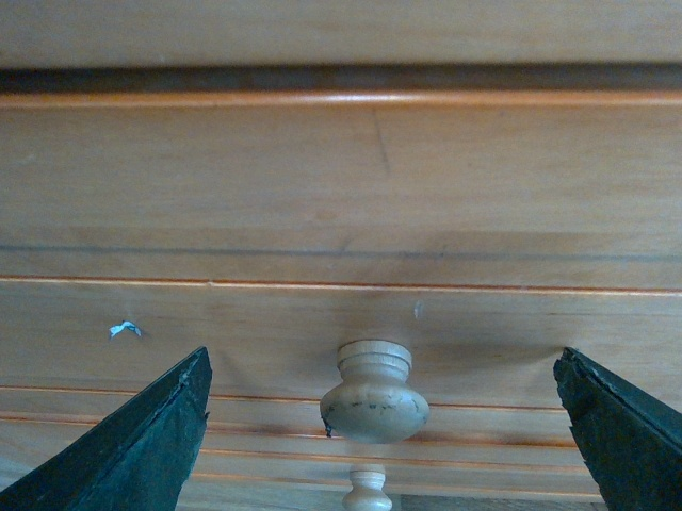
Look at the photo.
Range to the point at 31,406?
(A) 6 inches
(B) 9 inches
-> (A) 6 inches
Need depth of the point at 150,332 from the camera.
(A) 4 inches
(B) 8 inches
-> (A) 4 inches
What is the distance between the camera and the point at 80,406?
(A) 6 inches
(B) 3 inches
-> (A) 6 inches
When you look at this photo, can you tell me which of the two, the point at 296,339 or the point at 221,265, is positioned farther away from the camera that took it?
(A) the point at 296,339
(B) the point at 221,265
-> (A) the point at 296,339
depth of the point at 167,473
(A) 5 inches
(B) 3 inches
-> (B) 3 inches
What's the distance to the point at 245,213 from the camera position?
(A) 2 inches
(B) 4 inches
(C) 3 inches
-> (C) 3 inches
